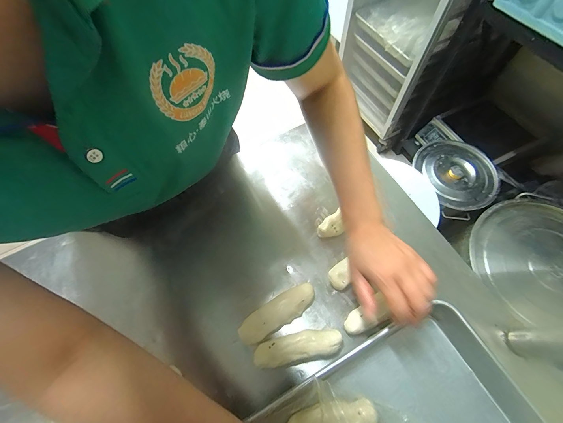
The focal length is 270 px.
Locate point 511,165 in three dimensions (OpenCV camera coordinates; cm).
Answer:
(112.7, -22.3, 130.1)

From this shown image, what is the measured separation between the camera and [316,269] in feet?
1.45

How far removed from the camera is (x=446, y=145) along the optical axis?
1.07 meters

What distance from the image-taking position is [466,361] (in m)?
0.37

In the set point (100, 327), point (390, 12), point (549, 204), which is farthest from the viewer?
point (390, 12)

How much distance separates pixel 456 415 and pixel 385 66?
124.4 cm

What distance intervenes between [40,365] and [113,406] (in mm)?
71

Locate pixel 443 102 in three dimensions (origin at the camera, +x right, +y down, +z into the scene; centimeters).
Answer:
(91.0, -61.2, 149.0)

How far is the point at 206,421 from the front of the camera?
280 mm

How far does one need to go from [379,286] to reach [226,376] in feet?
1.00

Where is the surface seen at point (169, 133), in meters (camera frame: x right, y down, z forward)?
(-0.090, -0.062, 0.213)

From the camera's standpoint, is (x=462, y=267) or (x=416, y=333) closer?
(x=416, y=333)

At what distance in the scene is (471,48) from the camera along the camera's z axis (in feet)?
4.01

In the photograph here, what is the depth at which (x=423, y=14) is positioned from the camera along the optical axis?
930 mm

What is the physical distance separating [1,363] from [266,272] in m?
0.31

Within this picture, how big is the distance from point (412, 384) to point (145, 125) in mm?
450

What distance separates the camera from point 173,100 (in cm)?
20.0

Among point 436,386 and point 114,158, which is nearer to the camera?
point 114,158

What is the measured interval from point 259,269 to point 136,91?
33.5 cm

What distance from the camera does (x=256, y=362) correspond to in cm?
37.6

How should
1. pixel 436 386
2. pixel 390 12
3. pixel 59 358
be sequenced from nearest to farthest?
pixel 59 358
pixel 436 386
pixel 390 12

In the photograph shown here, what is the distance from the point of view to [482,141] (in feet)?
4.61

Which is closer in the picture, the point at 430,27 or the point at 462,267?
the point at 462,267
